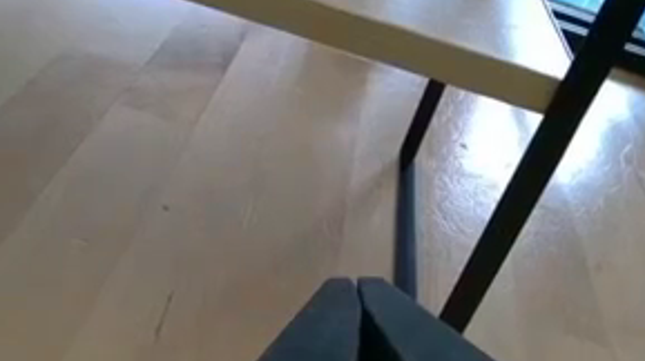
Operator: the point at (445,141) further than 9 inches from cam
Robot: Yep
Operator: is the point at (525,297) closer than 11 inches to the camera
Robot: Nope
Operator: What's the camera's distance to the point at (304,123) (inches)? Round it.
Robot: 18 inches
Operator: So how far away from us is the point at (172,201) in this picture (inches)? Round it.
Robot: 14 inches
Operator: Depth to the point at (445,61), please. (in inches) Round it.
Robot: 8 inches
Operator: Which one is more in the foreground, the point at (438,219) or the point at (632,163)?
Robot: The point at (438,219)
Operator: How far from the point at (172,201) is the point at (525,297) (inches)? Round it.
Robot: 7 inches
